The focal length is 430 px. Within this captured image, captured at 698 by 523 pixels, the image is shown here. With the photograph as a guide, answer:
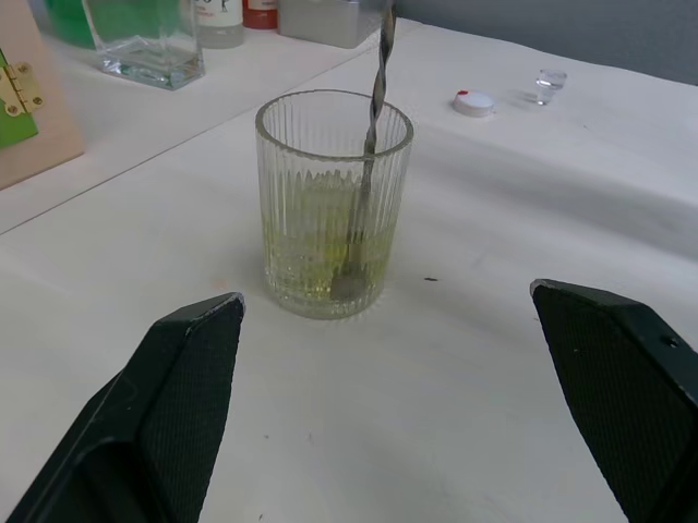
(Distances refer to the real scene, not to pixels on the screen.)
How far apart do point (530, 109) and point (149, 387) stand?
47.1 centimetres

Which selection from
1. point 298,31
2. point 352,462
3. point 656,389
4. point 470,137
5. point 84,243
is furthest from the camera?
point 298,31

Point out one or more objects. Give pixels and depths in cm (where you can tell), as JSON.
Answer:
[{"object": "little pale yellow-green liquid", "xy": [326, 244]}, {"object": "white cap", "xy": [472, 102], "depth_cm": 41.4}, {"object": "small stopper", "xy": [548, 83], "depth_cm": 44.3}]

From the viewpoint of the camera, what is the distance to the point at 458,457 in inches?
6.85

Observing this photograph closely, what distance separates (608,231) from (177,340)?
0.311 m

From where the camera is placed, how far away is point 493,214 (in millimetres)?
301

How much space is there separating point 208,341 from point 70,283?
194 mm

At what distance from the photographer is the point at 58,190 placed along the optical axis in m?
0.286

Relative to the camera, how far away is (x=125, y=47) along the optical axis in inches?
15.34

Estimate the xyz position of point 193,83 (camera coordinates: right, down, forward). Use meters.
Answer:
(-0.154, -0.177, 0.425)

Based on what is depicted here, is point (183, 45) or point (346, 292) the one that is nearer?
point (346, 292)

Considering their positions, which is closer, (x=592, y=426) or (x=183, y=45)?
(x=592, y=426)

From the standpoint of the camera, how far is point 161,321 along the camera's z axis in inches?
3.03

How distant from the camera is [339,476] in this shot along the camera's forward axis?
16.6 cm

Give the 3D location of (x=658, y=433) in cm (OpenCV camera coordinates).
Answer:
(4.6, 2.6, 6.3)

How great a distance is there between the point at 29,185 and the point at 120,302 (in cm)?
13.6

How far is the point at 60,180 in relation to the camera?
0.966ft

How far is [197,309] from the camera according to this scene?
3.38 inches
